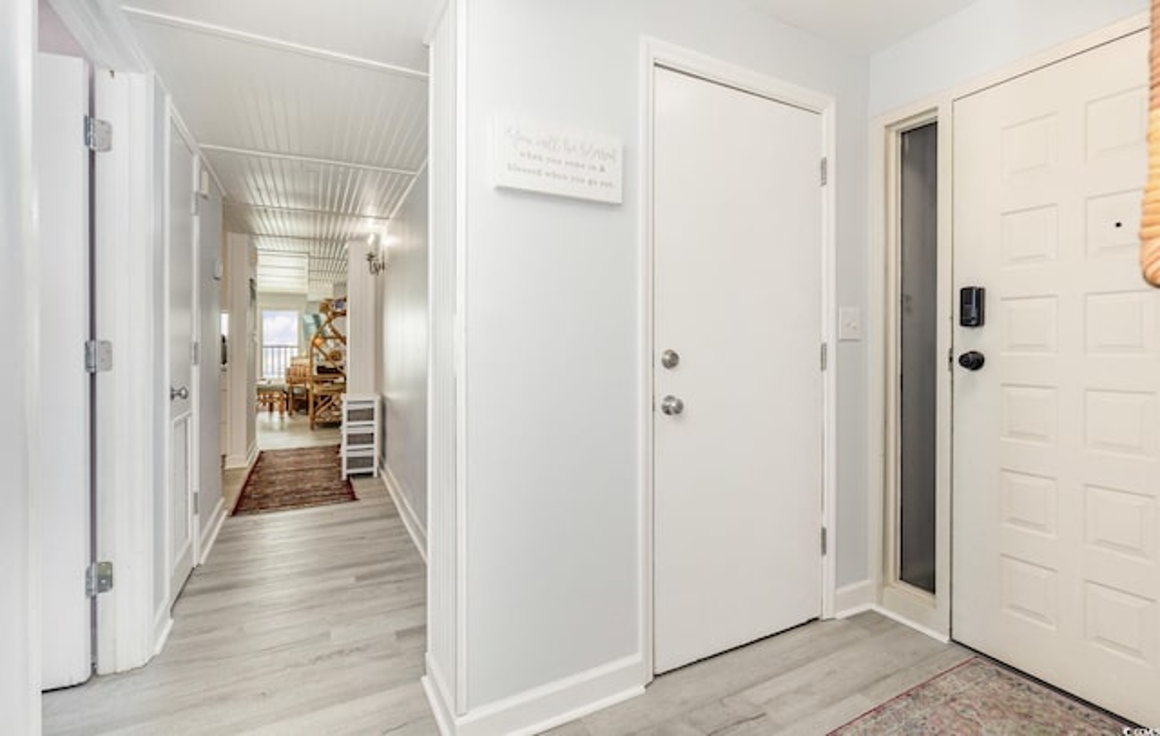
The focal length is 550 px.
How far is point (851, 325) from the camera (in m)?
2.283
